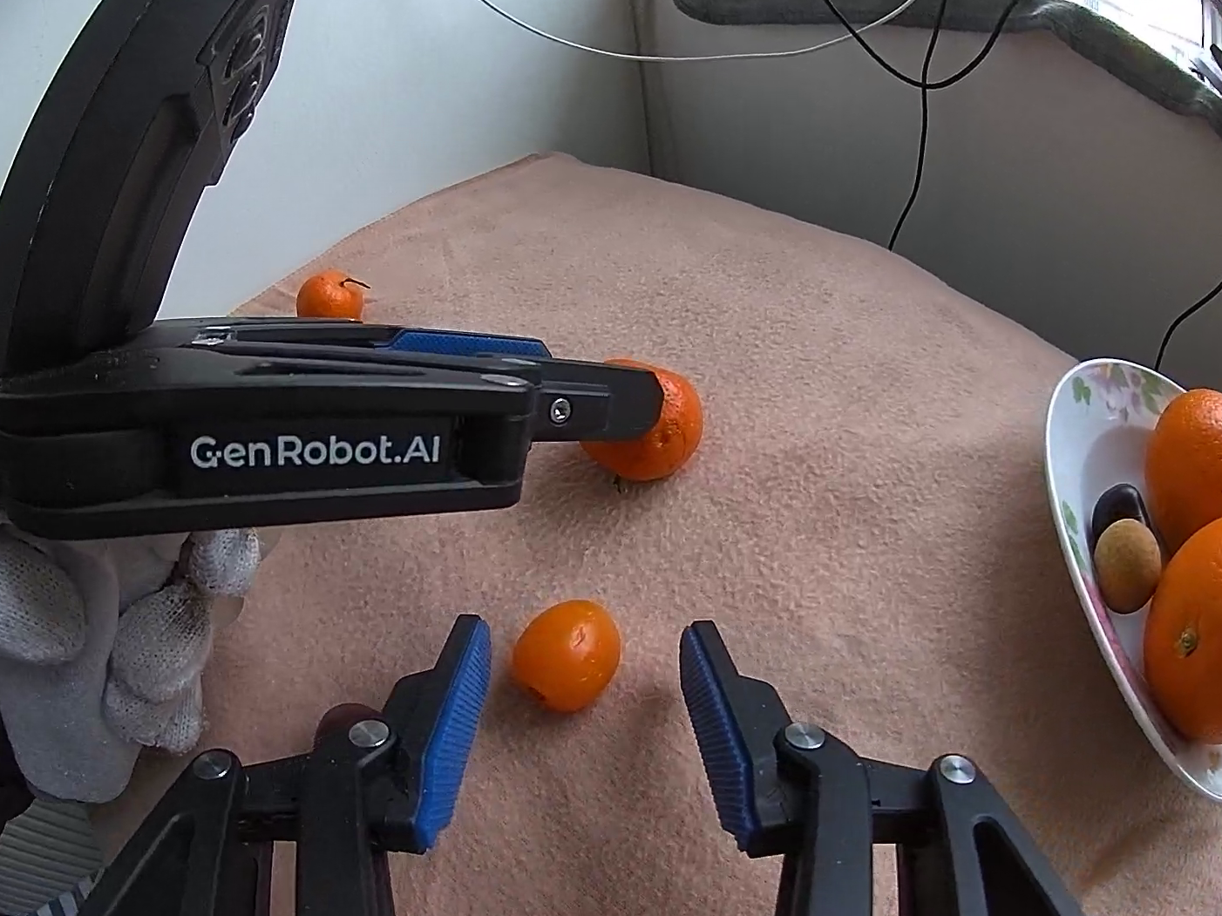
Question: would the small smooth orange mandarin at (566, 654) be more than 1 cm across
Return a boolean.
Answer: true

